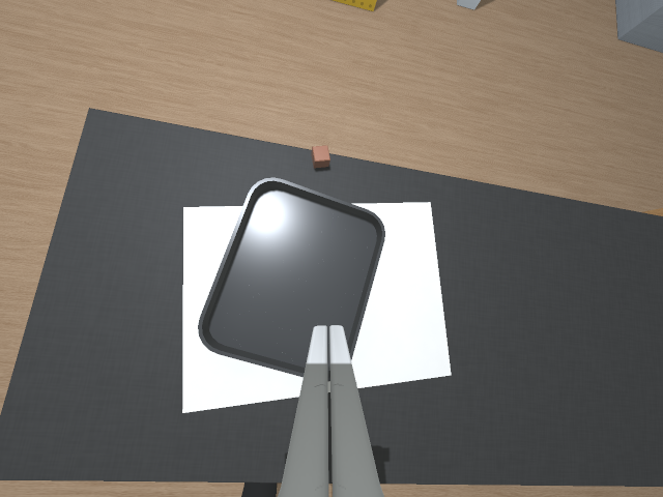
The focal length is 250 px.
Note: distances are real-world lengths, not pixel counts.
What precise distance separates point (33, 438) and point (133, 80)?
123.4 centimetres

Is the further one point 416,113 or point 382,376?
point 416,113

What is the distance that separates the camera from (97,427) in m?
0.330

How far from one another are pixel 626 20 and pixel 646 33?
136mm

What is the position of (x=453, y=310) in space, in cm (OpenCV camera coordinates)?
(20.9, 10.6, 42.7)

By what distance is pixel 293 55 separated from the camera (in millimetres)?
1134

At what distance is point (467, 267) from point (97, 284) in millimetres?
580

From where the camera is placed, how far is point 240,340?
1.204 feet

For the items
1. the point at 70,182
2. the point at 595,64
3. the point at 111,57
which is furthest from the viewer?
the point at 595,64

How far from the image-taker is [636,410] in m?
0.455

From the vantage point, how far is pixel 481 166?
1208mm

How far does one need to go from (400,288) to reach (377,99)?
107.9cm

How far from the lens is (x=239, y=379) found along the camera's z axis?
0.363m

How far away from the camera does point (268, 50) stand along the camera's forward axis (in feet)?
3.669

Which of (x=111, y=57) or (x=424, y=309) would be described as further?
(x=111, y=57)

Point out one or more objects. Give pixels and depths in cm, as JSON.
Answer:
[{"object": "cube", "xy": [320, 156], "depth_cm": 39.9}, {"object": "tray", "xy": [291, 275], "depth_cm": 39.0}]

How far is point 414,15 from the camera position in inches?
49.84

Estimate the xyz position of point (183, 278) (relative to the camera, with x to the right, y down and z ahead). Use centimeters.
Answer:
(-22.0, 4.4, 36.9)
